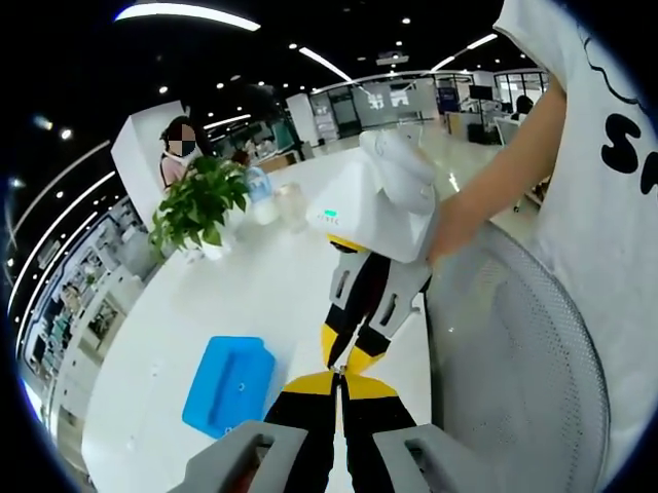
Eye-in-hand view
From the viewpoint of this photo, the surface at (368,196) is 108 mm away.
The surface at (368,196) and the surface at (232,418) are 360 mm apart.
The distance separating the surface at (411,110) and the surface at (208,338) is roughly 6486 mm.
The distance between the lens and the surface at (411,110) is 4565 mm.
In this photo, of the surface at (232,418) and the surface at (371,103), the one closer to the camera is the surface at (232,418).
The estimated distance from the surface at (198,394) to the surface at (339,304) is 292 mm.
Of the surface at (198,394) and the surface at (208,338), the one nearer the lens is the surface at (198,394).
